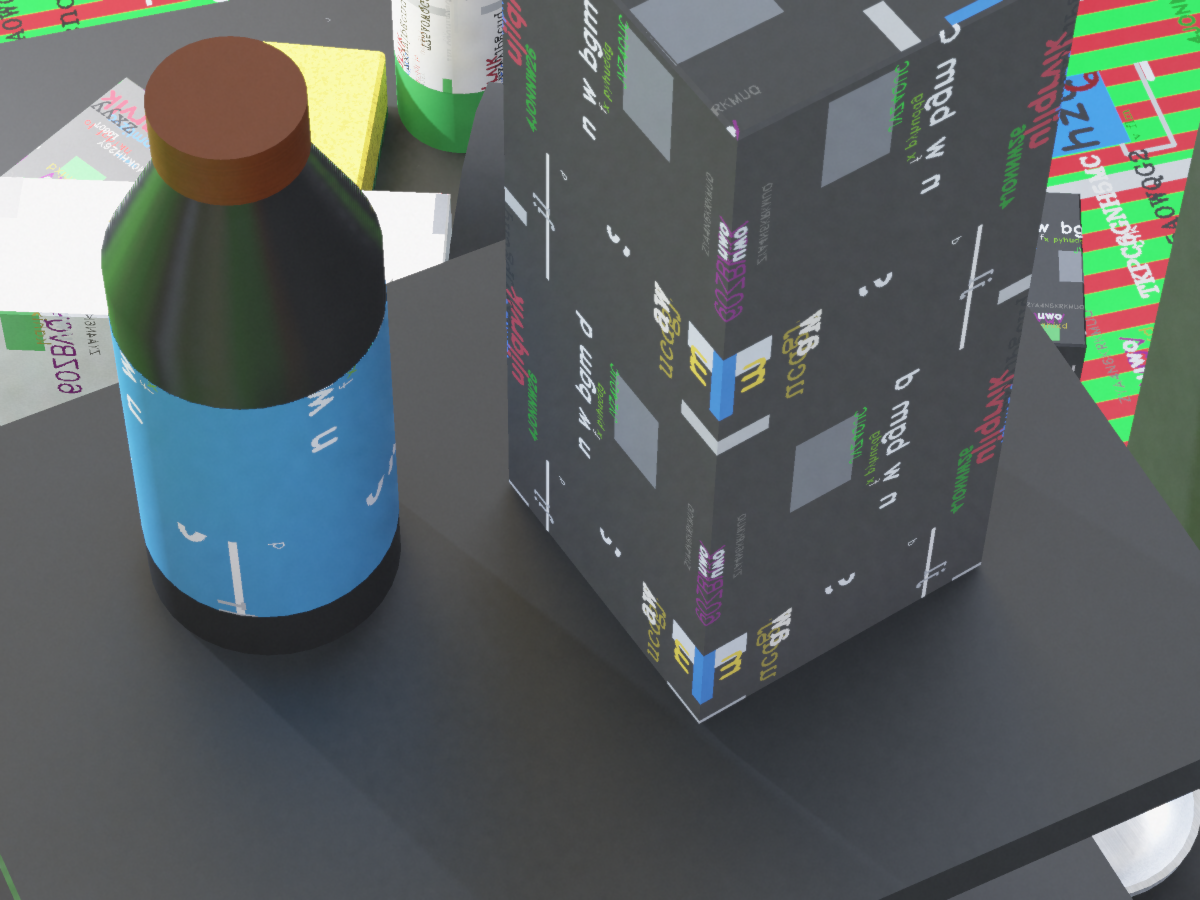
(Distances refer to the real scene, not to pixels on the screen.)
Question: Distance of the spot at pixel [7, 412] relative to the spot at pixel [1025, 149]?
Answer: about 0.65 m

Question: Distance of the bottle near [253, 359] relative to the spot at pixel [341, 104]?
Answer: about 0.90 m

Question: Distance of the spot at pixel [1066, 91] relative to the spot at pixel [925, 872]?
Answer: about 1.83 m

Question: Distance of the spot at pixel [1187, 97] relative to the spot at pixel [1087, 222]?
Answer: about 0.14 m

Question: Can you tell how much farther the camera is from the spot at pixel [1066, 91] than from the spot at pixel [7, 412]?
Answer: about 1.27 m

